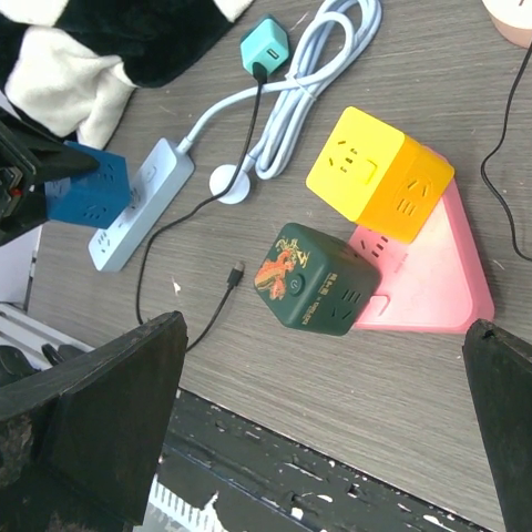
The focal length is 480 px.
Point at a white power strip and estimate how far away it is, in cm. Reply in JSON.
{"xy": [163, 174], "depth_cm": 49.7}
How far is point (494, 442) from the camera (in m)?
0.122
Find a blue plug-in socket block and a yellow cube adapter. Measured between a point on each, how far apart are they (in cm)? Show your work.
Blue plug-in socket block: at (88, 198), depth: about 45.8 cm
Yellow cube adapter: at (378, 176), depth: about 27.7 cm
Gap in the image plane: about 26.2 cm
Depth gap = 45.8 - 27.7 = 18.1 cm
Straight-line distance = sqrt(gap in the image plane^2 + depth gap^2) = sqrt(26.2^2 + 18.1^2) = 31.8 cm
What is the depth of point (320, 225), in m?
0.415
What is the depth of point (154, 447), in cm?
12.6
